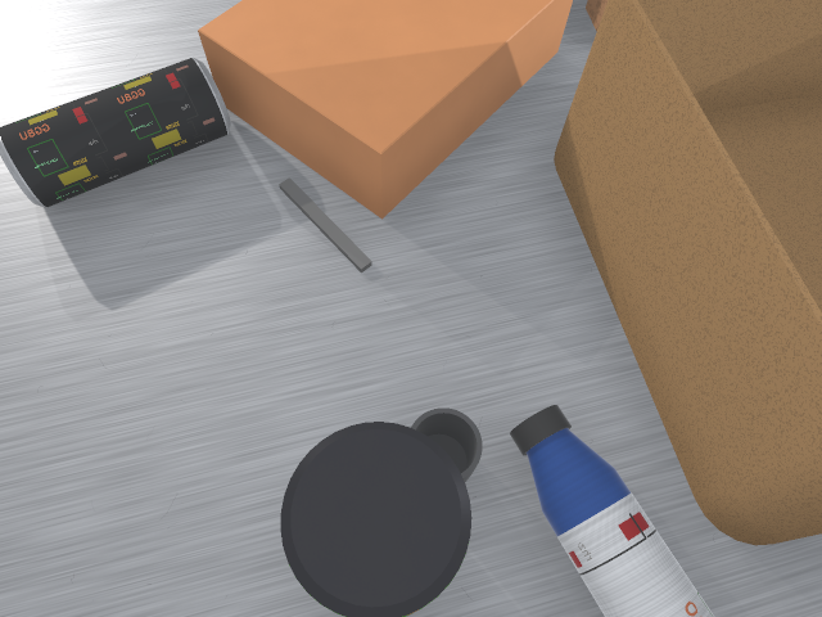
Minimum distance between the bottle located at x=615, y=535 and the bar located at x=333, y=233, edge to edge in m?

0.14

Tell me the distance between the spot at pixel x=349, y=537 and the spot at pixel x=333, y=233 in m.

0.23

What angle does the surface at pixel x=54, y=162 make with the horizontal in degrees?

54

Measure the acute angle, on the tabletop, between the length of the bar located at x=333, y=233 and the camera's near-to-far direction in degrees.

45

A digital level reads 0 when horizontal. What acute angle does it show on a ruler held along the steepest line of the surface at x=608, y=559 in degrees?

35

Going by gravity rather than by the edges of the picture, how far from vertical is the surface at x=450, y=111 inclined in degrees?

0

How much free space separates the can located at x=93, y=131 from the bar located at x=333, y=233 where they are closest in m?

0.05

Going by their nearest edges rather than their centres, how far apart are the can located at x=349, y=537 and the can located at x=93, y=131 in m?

0.25

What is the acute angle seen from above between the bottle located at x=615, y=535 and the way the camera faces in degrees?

32

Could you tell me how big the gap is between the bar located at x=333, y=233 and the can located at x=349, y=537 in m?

0.13

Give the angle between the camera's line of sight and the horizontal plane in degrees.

63

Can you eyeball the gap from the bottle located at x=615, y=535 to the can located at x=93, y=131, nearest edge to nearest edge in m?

0.27

